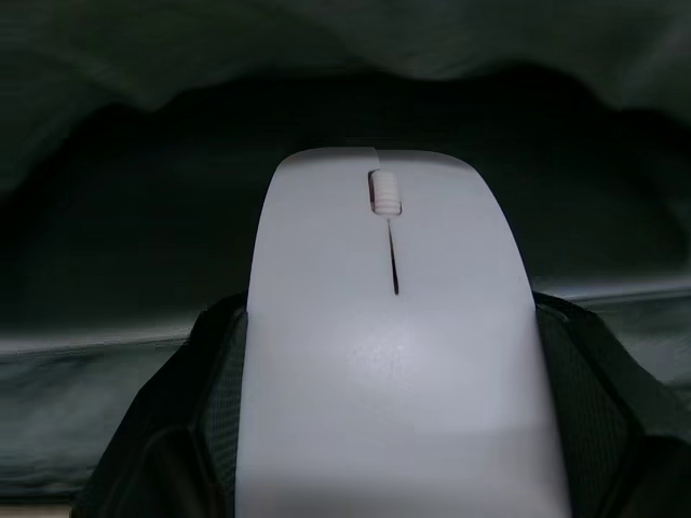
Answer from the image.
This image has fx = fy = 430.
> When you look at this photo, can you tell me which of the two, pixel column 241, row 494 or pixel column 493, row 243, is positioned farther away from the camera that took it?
Pixel column 493, row 243.
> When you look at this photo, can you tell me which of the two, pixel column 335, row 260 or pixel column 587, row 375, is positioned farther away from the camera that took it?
Pixel column 335, row 260.
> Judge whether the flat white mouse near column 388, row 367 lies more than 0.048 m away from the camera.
Yep.
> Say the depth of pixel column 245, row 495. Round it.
0.07 m.
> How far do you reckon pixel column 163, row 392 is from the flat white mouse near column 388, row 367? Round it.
0.04 m.
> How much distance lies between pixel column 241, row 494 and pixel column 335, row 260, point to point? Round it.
0.04 m.
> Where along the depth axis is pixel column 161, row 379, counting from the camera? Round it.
0.07 m.
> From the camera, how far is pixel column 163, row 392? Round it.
0.07 m.
